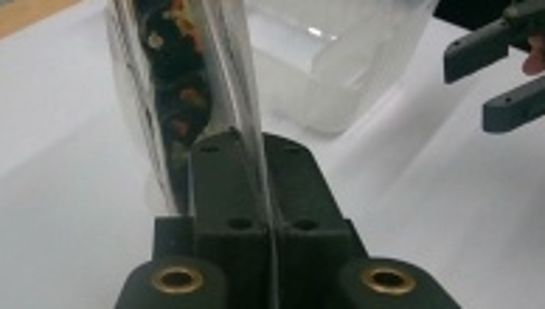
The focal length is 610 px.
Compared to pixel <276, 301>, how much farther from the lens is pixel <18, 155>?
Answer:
Around 330mm, I think.
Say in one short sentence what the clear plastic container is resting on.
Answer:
The clear plastic container is on a white surface.
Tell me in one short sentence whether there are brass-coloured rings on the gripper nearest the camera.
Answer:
Yes, there are brass-coloured rings on it.
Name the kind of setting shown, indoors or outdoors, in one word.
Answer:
Indoors
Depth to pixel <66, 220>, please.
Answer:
Depth: 378mm.
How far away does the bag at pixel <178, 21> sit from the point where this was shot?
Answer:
Around 161mm.
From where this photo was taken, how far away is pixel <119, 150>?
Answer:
Somewhere near 435mm.
